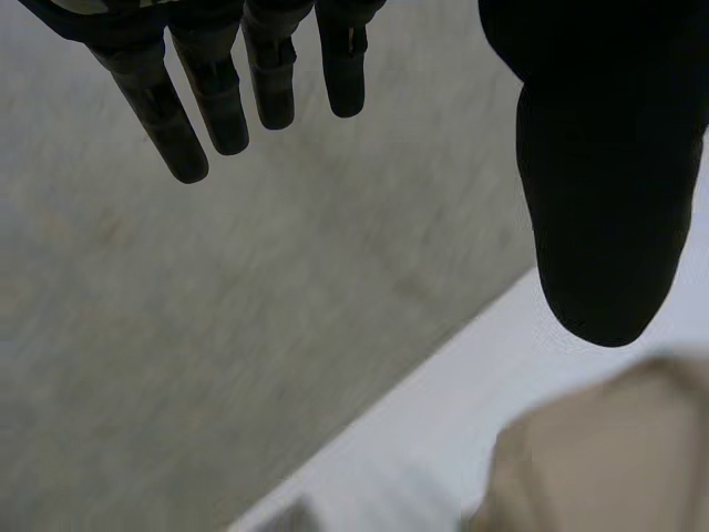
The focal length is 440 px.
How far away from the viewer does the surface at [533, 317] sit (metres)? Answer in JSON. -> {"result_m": 0.574}
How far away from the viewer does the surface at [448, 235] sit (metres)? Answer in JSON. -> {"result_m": 0.672}
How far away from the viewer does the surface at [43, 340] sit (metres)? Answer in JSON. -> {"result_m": 0.514}
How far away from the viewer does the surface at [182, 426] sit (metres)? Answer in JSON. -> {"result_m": 0.561}
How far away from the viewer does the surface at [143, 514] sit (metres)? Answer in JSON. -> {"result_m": 0.548}
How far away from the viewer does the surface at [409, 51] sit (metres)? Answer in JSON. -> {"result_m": 0.649}
